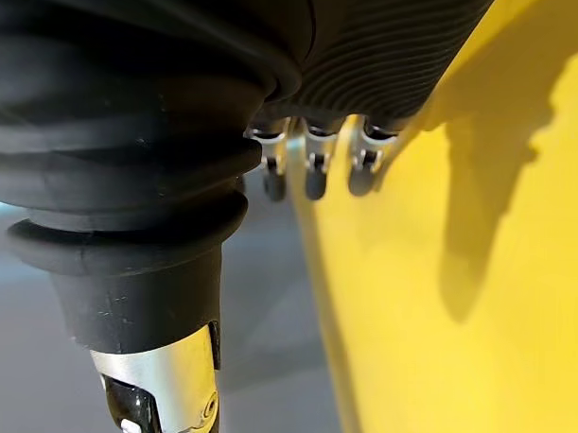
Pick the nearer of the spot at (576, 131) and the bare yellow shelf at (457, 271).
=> the spot at (576, 131)
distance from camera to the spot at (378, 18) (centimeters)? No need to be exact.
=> ~7 centimeters
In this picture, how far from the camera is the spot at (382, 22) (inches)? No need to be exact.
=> ~3 inches
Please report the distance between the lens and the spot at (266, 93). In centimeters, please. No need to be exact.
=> ~7 centimeters
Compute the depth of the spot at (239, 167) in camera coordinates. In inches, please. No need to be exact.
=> ~3 inches
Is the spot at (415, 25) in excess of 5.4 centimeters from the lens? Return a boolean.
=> true
